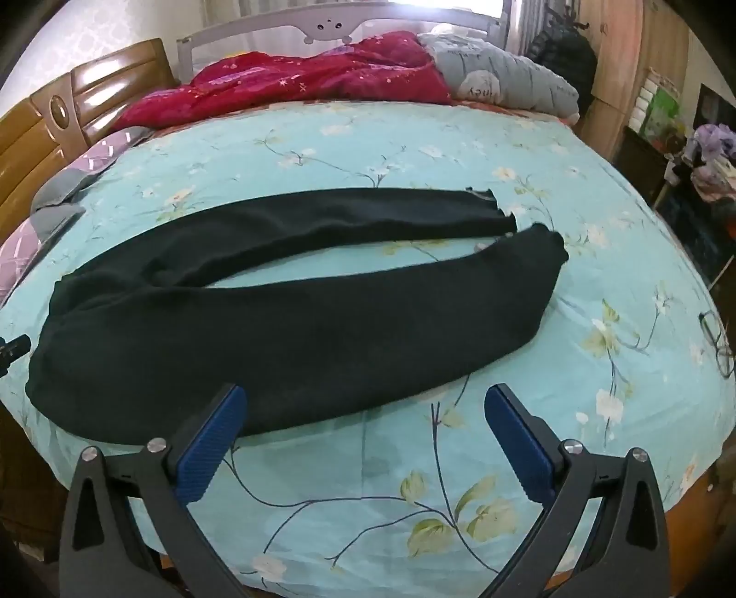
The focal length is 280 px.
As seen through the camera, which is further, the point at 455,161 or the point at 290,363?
the point at 455,161

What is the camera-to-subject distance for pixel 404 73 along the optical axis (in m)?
0.652

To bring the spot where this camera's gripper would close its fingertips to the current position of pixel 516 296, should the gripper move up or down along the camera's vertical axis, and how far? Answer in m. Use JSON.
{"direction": "up", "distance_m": 0.043}

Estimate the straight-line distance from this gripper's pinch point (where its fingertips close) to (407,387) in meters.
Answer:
0.067

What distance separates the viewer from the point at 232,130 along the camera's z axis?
59.2 centimetres

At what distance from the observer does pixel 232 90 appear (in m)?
0.708

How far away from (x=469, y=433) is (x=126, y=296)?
35.9cm

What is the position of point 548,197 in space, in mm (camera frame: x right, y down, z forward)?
(310, -180, 380)

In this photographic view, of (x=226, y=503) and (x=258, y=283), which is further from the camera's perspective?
(x=258, y=283)

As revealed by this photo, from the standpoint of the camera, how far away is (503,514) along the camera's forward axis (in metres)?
0.140

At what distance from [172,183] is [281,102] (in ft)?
1.736

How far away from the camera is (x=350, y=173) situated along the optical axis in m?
0.405

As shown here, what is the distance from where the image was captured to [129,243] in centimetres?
31.0

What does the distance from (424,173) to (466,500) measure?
42.7 cm

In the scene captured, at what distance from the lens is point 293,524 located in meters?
0.144

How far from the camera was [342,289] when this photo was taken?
0.795 feet

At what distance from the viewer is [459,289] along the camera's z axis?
23.9 centimetres

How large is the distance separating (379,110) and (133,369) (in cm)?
76.7

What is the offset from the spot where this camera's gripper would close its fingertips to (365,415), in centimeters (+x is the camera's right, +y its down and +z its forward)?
(0.0, 4.1, 5.6)

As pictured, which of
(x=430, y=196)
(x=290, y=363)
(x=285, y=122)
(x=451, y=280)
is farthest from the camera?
(x=285, y=122)

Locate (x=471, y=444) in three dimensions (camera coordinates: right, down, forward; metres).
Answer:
(0.074, 0.098, 0.169)

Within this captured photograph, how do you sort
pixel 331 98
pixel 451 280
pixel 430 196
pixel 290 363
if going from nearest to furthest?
1. pixel 290 363
2. pixel 451 280
3. pixel 430 196
4. pixel 331 98

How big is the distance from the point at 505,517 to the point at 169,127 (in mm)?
1363

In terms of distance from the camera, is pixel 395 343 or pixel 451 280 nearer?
pixel 395 343

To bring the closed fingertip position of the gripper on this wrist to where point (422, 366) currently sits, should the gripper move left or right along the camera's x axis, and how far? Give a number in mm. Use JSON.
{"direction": "right", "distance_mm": 39}

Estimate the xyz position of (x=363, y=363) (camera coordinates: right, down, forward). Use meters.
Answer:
(-0.001, 0.042, 0.200)
